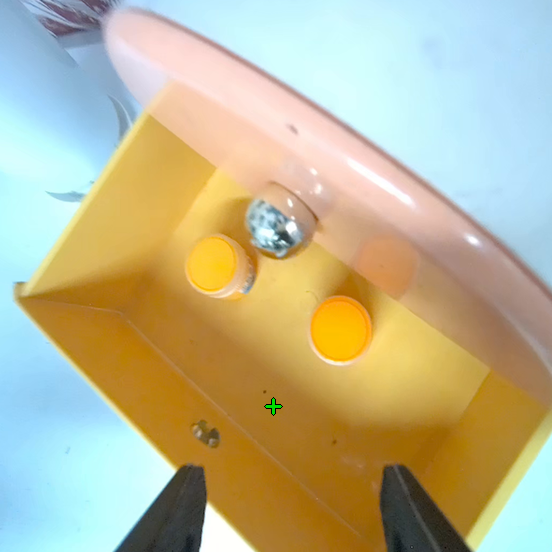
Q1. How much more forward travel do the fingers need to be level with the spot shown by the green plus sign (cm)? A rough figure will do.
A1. Still 10 cm.

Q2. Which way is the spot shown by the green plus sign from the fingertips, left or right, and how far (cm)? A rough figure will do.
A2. Approximately 1 cm left.

